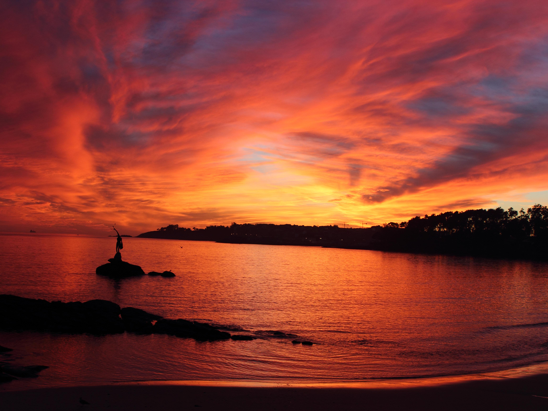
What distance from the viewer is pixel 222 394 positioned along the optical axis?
11971mm

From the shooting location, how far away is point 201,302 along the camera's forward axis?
116 feet

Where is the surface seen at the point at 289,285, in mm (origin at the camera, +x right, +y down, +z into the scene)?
(2245, 12210, 53756)

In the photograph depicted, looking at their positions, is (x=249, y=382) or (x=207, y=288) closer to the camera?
(x=249, y=382)

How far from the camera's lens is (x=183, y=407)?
10.6 metres

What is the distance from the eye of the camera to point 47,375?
13.3m

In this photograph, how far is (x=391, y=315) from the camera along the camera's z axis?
30945 mm

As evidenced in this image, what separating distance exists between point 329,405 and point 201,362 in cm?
720

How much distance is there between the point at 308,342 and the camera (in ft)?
68.0

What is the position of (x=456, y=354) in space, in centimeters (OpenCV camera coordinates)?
(993, 817, 1957)

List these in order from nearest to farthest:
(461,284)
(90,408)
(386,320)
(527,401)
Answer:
(90,408) → (527,401) → (386,320) → (461,284)

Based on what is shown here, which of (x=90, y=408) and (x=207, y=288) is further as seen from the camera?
(x=207, y=288)

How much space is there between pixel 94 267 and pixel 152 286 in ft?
97.8

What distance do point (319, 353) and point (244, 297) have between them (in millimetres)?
21518

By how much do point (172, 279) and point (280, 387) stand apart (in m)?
45.1

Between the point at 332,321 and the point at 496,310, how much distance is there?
17.9m

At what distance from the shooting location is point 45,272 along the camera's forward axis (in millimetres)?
55861

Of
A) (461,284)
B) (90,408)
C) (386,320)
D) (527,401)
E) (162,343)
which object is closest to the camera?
(90,408)

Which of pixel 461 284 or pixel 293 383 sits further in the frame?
pixel 461 284

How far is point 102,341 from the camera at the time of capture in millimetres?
18888

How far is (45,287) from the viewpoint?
40634mm

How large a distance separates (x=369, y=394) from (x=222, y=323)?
15302 mm

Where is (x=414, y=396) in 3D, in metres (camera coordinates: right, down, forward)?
(4.97, 6.78, 12.66)
